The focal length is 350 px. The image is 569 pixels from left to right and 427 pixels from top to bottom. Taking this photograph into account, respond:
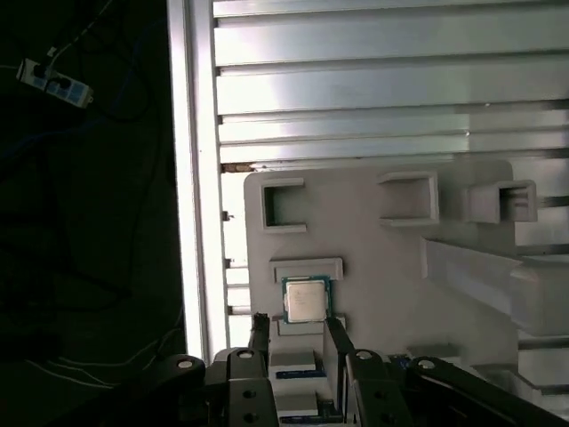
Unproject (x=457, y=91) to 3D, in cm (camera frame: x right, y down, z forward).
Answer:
(14.2, -10.5, 28.4)

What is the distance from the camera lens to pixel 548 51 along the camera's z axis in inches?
11.08

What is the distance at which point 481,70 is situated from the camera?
283mm

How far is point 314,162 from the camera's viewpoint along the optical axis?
0.292 meters

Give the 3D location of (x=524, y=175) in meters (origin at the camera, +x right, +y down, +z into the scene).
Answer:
(0.199, -0.037, 0.287)

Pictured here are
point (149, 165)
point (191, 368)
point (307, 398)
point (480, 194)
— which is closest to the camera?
point (191, 368)

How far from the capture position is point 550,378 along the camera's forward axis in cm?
29.4

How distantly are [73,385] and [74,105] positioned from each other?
93.0 centimetres

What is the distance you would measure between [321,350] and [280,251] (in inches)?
3.46

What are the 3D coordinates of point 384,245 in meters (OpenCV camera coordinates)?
(0.082, 0.021, 0.284)

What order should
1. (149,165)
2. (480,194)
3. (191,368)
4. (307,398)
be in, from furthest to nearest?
1. (149,165)
2. (307,398)
3. (480,194)
4. (191,368)

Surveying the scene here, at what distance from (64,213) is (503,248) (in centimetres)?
123.5

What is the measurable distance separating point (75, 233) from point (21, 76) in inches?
20.72

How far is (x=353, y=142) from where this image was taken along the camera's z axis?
28.9cm

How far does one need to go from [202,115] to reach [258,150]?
0.182 ft

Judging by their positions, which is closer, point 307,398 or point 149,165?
point 307,398

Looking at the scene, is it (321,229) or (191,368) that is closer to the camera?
(191,368)

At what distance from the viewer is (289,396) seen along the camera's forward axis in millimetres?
287

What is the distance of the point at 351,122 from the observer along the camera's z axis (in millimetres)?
289

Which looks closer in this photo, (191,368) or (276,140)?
(191,368)

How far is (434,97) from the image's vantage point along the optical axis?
0.285 m

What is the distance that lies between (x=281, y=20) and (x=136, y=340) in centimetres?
114.4

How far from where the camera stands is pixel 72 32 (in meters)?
1.114
